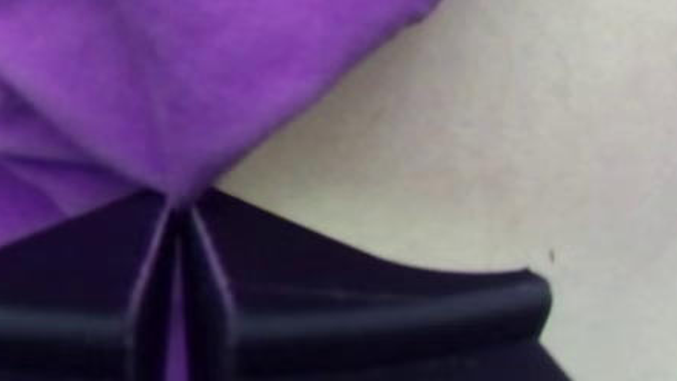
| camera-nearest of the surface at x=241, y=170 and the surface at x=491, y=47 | surface at x=491, y=47 |
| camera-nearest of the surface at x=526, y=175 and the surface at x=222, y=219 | surface at x=222, y=219 |
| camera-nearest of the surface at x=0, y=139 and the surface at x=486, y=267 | surface at x=0, y=139 |
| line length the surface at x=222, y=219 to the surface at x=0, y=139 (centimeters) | 7.2 |
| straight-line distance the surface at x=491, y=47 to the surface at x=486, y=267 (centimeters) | 5.5 |
